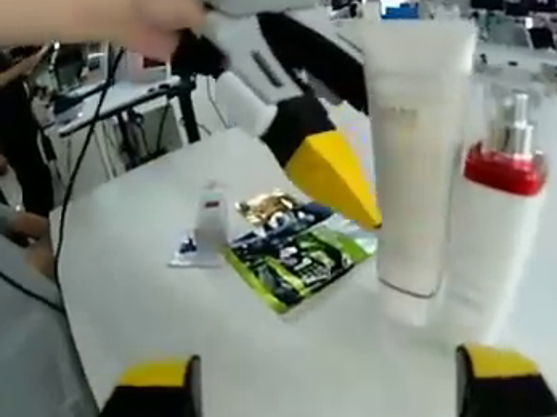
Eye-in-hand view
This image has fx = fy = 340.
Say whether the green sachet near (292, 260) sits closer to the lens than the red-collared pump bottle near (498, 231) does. Nope.
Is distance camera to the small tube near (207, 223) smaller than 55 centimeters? Yep.
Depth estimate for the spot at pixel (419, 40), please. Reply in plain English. Approximately 12.7 centimeters.
